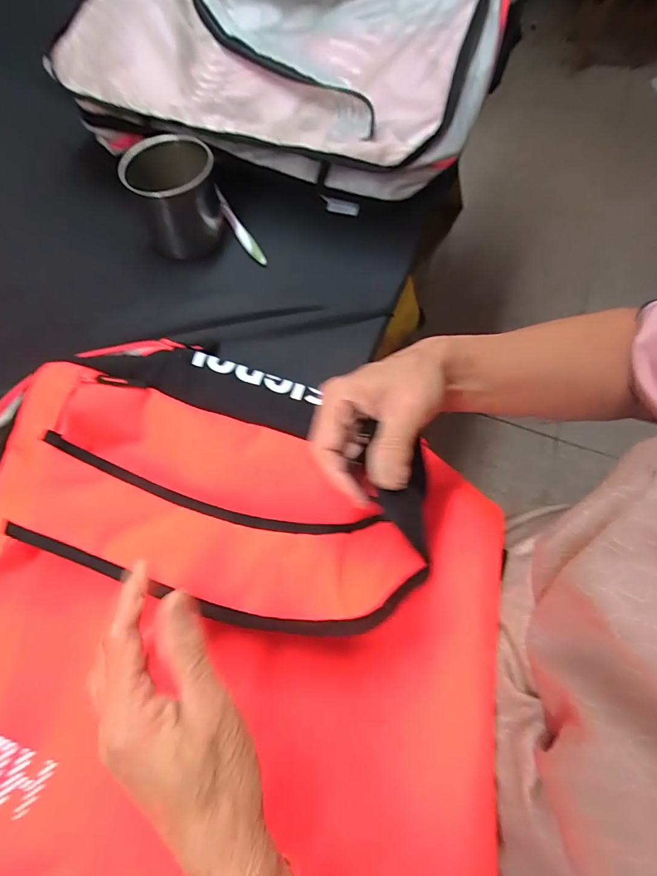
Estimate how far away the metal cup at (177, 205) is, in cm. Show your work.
Edge pixels: (172, 134), (173, 260)
Real size ≈ 15.6 cm
Size in pixels = √((173 - 172)² + (260 - 134)²) = 126 px
Focal length ≈ 420 px
Distance from the camera = focal length × real size / size in pixels = 420 × 15.6 / 126 = 52.0 cm
